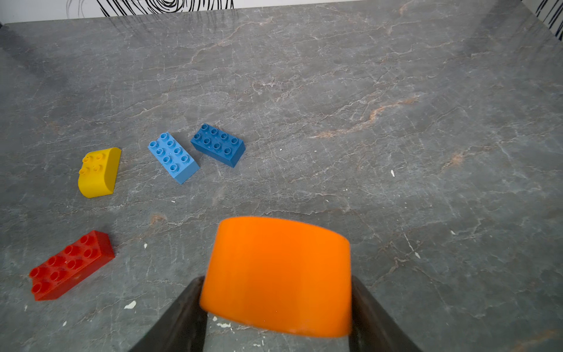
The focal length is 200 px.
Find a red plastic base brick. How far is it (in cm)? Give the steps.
Pixel: (69, 267)
Opposite edges: (61, 252), (80, 281)
Span in pixels = √((80 - 61)² + (281 - 252)²) = 35 px
True span ≈ 3.5 cm
Distance from the camera = focal length × true span / span in pixels = 200 × 3.5 / 35 = 20.0 cm
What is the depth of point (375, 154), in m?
0.258
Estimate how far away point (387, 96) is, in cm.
29.9
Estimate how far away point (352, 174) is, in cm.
24.8
